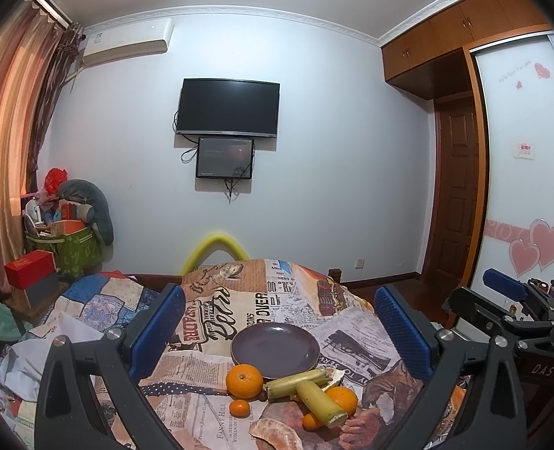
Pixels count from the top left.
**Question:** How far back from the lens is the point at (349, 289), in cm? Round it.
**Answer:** The depth is 203 cm.

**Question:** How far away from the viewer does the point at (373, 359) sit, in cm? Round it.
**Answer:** Approximately 43 cm.

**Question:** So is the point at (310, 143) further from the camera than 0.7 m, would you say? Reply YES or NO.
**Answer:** YES.

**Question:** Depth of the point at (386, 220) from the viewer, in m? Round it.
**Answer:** 2.01 m, roughly.

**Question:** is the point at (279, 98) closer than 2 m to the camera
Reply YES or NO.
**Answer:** YES.

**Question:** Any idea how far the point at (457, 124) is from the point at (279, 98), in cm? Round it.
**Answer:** 176 cm or so.

